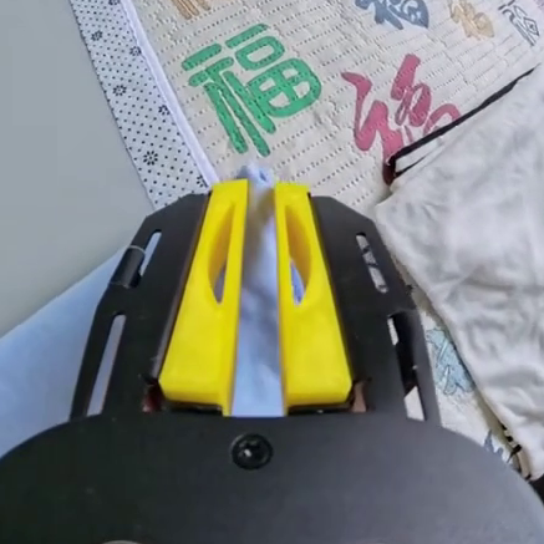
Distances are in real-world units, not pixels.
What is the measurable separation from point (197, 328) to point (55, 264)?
7.74 inches

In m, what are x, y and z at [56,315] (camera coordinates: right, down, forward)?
(-0.137, 0.035, 0.203)

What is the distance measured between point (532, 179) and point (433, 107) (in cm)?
11.4

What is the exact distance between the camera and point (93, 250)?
22.5 centimetres

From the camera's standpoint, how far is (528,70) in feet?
0.974

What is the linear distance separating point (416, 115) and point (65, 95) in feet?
0.989

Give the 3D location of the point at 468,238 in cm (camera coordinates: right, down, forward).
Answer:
(15.5, -1.9, 25.2)

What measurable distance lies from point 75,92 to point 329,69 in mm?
215

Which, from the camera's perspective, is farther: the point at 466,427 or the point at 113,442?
the point at 466,427

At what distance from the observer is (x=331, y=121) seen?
0.263m

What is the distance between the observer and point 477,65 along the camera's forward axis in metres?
0.282

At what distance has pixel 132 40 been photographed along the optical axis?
0.761 ft

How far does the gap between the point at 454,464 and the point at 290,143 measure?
0.245 m

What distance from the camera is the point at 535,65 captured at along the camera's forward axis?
11.78 inches

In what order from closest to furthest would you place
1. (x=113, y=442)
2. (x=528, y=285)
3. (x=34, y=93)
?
1. (x=113, y=442)
2. (x=34, y=93)
3. (x=528, y=285)

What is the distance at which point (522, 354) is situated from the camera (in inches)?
11.04

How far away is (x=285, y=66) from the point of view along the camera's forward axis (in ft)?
0.833

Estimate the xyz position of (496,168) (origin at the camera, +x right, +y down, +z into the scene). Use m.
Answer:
(0.189, -0.075, 0.249)

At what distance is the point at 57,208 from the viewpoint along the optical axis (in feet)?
0.723

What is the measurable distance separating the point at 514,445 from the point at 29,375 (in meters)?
0.417

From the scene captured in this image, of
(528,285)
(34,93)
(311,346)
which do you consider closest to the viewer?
(311,346)

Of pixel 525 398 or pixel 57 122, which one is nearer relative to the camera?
pixel 57 122

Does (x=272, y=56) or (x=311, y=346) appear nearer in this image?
(x=311, y=346)
